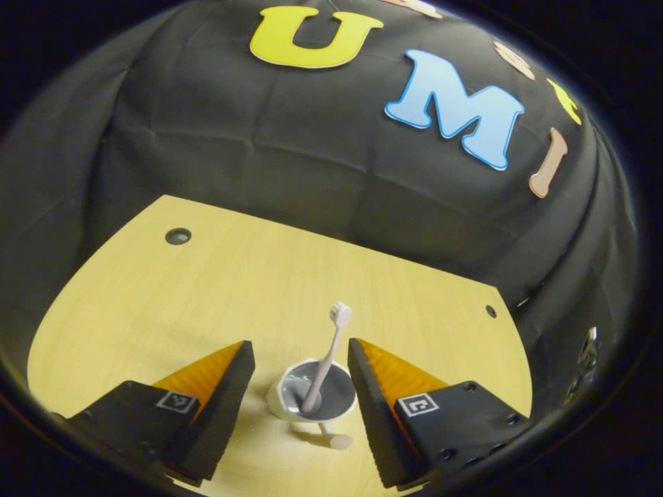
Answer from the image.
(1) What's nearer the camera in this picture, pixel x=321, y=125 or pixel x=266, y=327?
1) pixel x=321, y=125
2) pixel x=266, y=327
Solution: 2)
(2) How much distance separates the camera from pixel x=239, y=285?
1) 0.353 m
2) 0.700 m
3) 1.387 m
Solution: 1)
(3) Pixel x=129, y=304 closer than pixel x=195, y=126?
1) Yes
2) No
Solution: 1)
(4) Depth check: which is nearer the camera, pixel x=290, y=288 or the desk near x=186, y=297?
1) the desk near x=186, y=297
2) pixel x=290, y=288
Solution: 1)
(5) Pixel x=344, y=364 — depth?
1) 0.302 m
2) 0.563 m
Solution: 1)
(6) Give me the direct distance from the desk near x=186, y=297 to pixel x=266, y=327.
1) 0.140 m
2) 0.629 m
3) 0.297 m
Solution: 1)
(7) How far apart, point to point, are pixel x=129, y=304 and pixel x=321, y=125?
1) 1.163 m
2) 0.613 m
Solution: 2)
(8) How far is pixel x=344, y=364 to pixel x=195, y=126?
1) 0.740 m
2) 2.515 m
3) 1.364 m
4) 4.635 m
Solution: 1)
